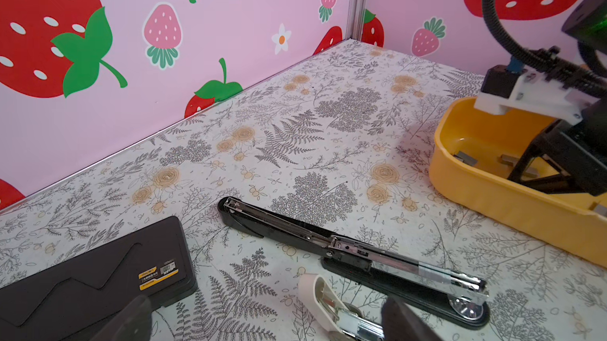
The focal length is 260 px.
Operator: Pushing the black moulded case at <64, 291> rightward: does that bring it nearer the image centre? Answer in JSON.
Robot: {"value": "yes"}
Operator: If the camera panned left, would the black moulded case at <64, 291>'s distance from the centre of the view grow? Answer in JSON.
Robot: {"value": "no"}
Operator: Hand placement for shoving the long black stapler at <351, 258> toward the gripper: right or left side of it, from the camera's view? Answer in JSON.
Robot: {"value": "right"}
